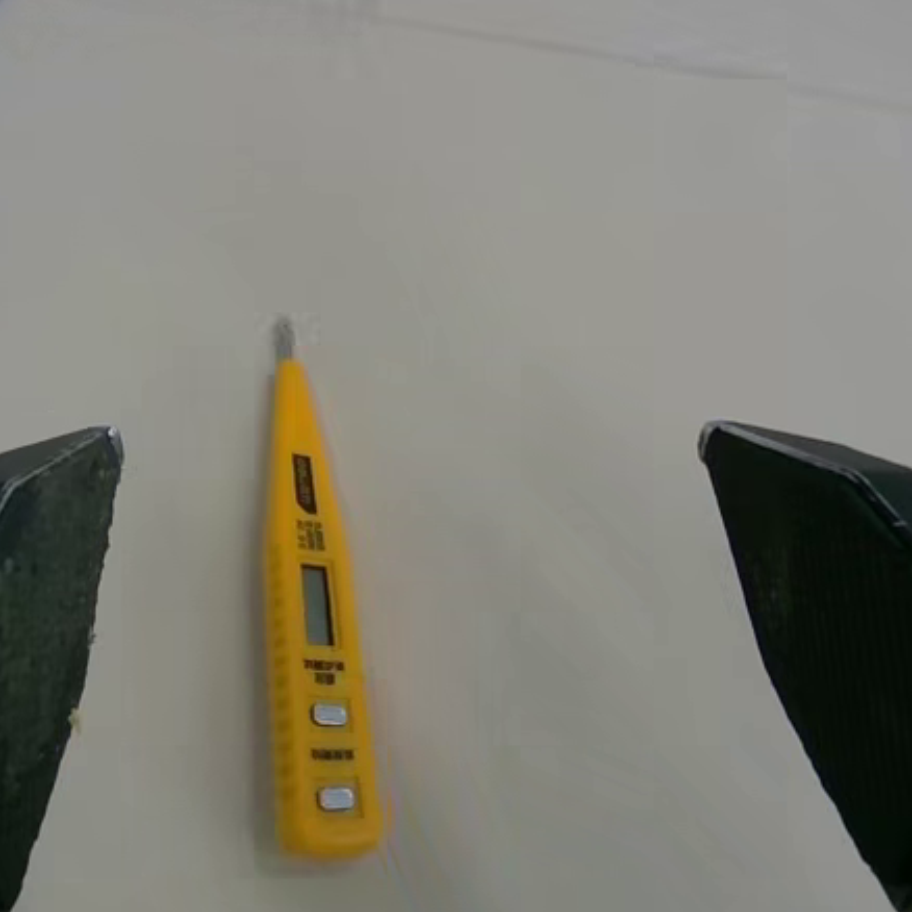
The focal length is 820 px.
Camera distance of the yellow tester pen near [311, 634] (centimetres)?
16.3 centimetres
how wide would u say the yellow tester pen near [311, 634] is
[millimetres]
18 millimetres
